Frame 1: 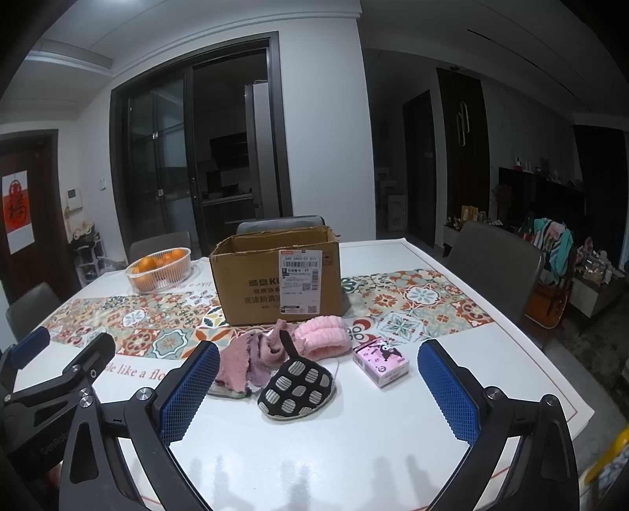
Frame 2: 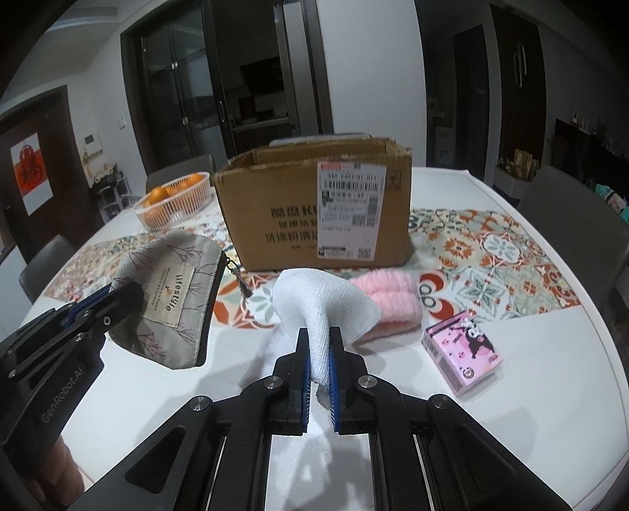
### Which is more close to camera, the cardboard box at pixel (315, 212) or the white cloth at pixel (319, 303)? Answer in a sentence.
Looking at the cardboard box at pixel (315, 212) and the white cloth at pixel (319, 303), what sits nearer the lens is the white cloth.

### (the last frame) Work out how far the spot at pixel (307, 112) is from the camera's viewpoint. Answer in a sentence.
The image puts the spot at pixel (307, 112) at a depth of 53.9 inches.

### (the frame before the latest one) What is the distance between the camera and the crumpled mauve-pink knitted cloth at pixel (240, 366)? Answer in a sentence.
The image puts the crumpled mauve-pink knitted cloth at pixel (240, 366) at a depth of 12.5 inches.

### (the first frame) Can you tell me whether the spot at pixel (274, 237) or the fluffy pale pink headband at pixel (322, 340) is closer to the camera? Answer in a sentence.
In the depth comparison of the spot at pixel (274, 237) and the fluffy pale pink headband at pixel (322, 340), the closer one is the fluffy pale pink headband at pixel (322, 340).

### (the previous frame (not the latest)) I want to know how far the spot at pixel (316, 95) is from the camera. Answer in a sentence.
The camera sees the spot at pixel (316, 95) at a depth of 53.0 inches.

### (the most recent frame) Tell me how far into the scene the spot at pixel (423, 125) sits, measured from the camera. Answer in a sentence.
The spot at pixel (423, 125) is at a depth of 47.3 inches.

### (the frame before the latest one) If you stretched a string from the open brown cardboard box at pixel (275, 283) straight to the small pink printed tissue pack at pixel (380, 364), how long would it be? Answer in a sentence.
The open brown cardboard box at pixel (275, 283) and the small pink printed tissue pack at pixel (380, 364) are 9.0 inches apart.

